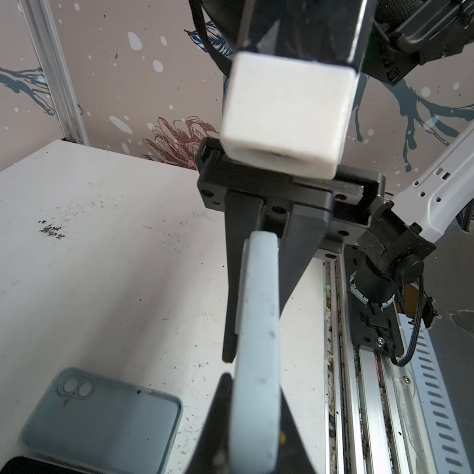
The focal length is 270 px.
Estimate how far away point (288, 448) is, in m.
0.06
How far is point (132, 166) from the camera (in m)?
0.66
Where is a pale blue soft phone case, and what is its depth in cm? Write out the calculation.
Location: (104, 427)
Edge pixels: (37, 407), (171, 444)
Size in pixels = sqrt((171 - 37)**2 + (444 - 407)**2) = 139 px
Actual size ~ 15.3 cm
Depth = focal length * actual size / size in pixels = 270 * 15.3 / 139 = 29.7 cm
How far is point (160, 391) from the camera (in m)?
0.32
